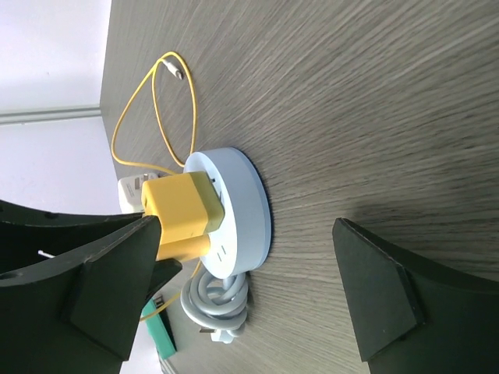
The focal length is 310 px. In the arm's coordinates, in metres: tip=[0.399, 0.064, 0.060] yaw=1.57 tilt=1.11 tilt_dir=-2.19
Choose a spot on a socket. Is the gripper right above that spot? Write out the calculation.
Socket: at (251, 203)
Going straight down, the gripper lands at: (317, 204)
Offset right in the image ≈ -0.045 m
Offset up in the image ≈ -0.012 m
Image right, in the arm's axes = (cos(yaw), sin(yaw)) = (cos(1.57), sin(1.57)) = (0.001, 1.000)
Image up, in the arm's axes = (-sin(yaw), cos(yaw)) = (-1.000, 0.001)
Move = offset right × image right + offset up × image up = -0.045 × (0.001, 1.000) + (-0.012) × (-1.000, 0.001) = (0.012, -0.045) m
Goal = tip + move = (0.399, 0.064) + (0.012, -0.045) = (0.411, 0.019) m
Length of the move = √(0.012² + (-0.045)²) = 0.047 m
Lined up (within 0.02 m)? 0.047 ≥ 0.02, so no
